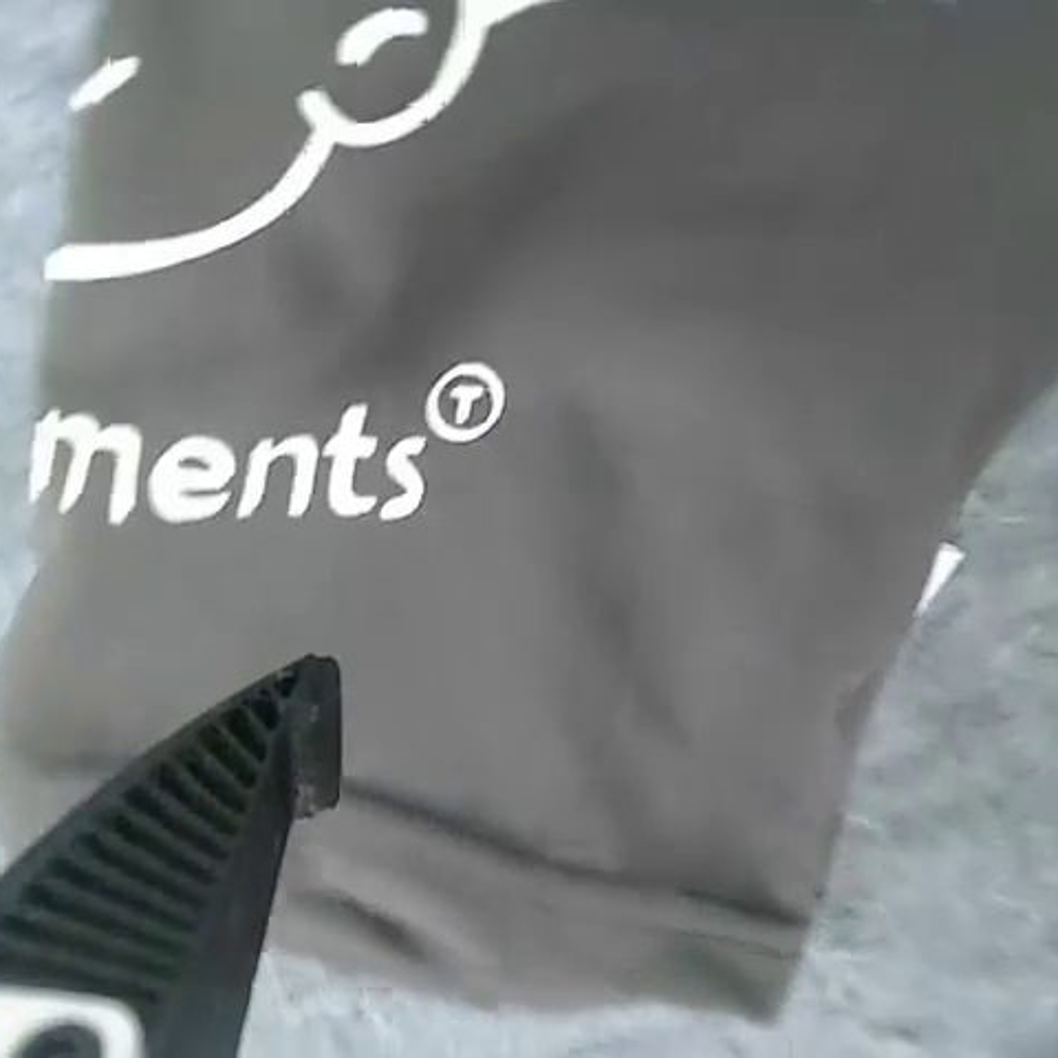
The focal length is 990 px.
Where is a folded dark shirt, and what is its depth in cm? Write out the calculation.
Position in the image: (569, 441)
Endpoints: (39, 479), (957, 511)
Size in the image = √((957 - 39)² + (511 - 479)²) = 919 px
True size ≈ 16.2 cm
Depth = focal length · true size / size in the image = 990 · 16.2 / 919 = 17.5 cm
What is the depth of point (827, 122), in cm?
14.7
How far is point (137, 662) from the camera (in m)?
0.181
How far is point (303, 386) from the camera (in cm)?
16.4
